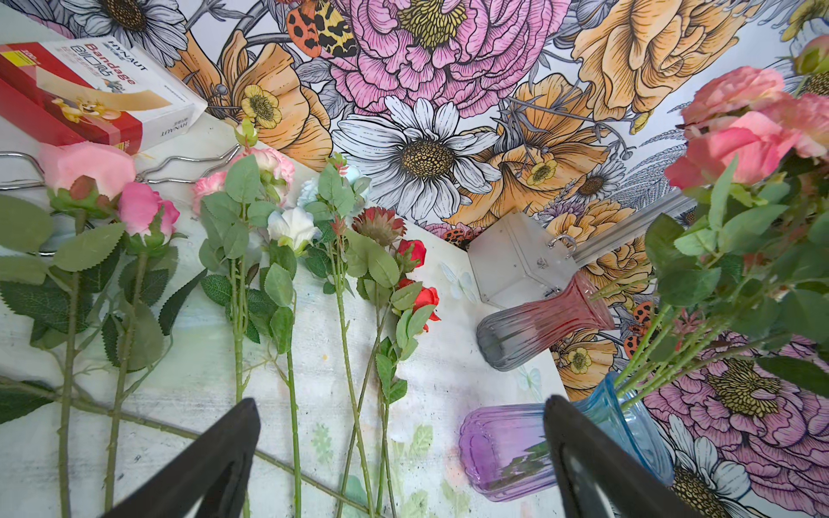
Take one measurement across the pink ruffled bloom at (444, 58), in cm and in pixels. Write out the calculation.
True size ≈ 30.4 cm
Endpoints: (333, 58), (536, 58)
Size in the image = 536 - 333 = 203 px
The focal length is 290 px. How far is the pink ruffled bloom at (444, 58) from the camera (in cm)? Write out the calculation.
Distance = focal length × true size / size in the image = 290 × 30.4 / 203 = 43.4 cm
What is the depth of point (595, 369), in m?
0.744
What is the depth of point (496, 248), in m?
0.688
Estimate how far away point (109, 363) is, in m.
0.234
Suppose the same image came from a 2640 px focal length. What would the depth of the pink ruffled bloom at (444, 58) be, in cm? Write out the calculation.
Distance = focal length × true size / size in the image = 2640 × 30.4 / 203 = 395.3 cm
